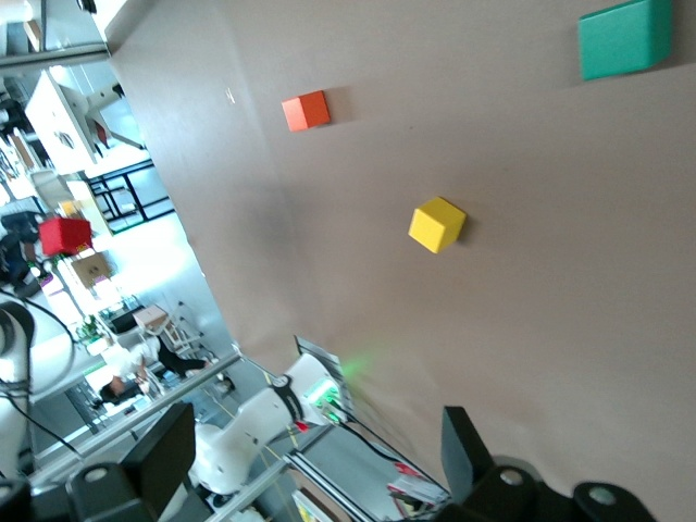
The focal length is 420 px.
Would shifting the green cube near (624, 38) to the right, in the camera's view, reduce its clearance from the red block near (306, 111)?
Answer: No.
If this photo were flipped left-to-right, would the red block near (306, 111) be to the left or right of the green cube near (624, 38)?
Answer: Right.
